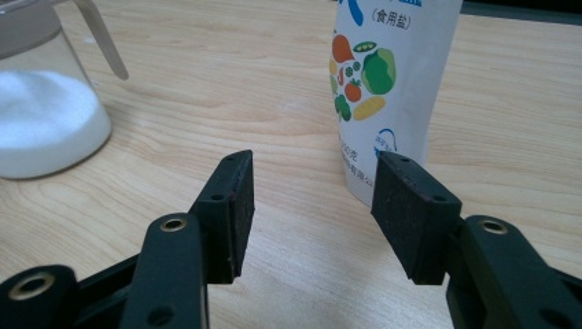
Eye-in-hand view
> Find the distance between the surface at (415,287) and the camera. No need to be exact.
133 millimetres
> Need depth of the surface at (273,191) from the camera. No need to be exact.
177 millimetres
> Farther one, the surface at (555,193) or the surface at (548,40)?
The surface at (548,40)
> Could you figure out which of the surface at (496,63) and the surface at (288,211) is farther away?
The surface at (496,63)
